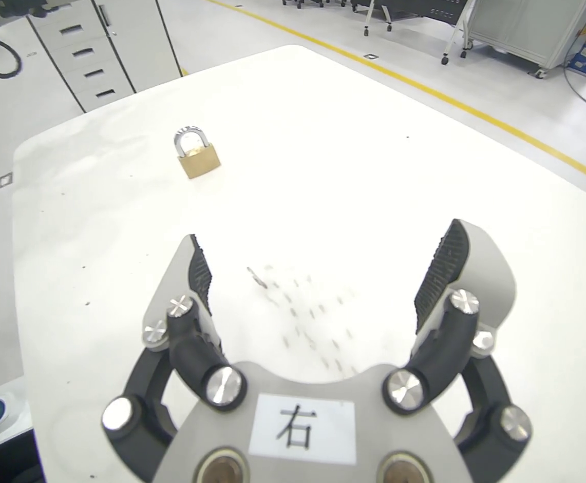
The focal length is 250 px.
The 3D distance between the key seen at (256, 277) and the spot at (447, 420) comes to 183 mm.
The distance between the camera and the key seen at (256, 277) comes out to 238 mm.
The depth at the spot at (386, 8) is 2524 mm.
The photo places the spot at (196, 23) at a depth of 3004 mm.
The estimated depth of the spot at (447, 420) from the camera is 169 mm.
The spot at (561, 49) lies at roughly 1725 mm from the camera.
Out of the spot at (499, 307) and the spot at (380, 137), the one further from the camera is the spot at (380, 137).
The distance between the camera and the spot at (232, 127) comes out to 376 mm.
